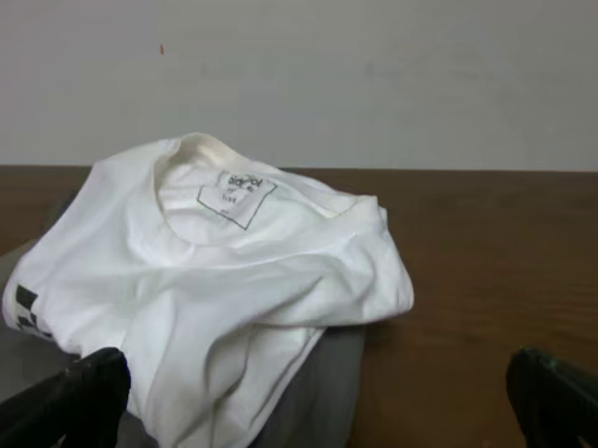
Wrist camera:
Going 33 centimetres along the direction the fingers point: short of the white T-shirt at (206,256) still? Answer yes or no. Answer: No
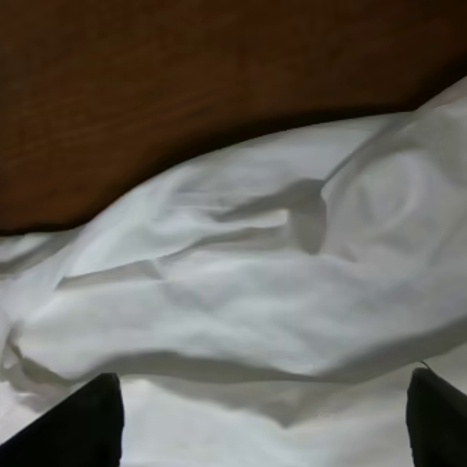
Going 8 centimetres along the direction the fingers point: short of the fabric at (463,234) still? Answer yes or no. Answer: Yes
